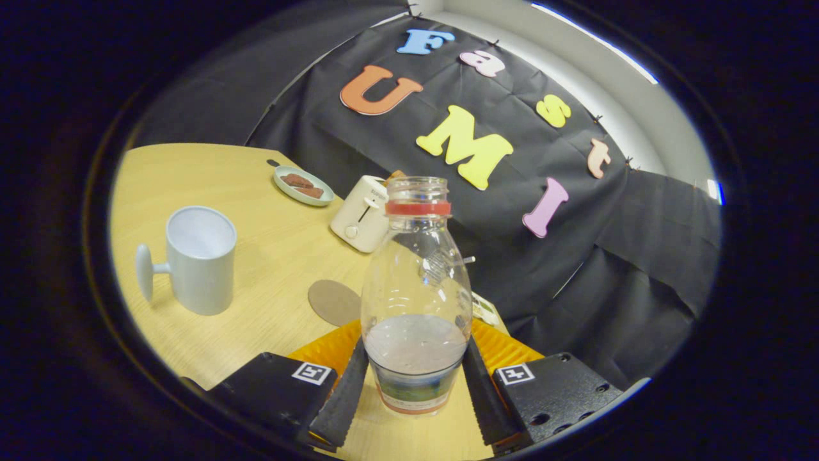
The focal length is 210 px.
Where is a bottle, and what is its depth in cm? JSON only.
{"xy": [416, 292], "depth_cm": 9.1}
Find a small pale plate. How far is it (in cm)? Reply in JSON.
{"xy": [283, 170], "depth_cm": 51.8}
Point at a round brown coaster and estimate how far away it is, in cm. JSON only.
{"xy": [334, 299], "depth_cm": 26.2}
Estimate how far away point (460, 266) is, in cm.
10.1
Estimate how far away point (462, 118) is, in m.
0.72
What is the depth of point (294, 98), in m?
0.66
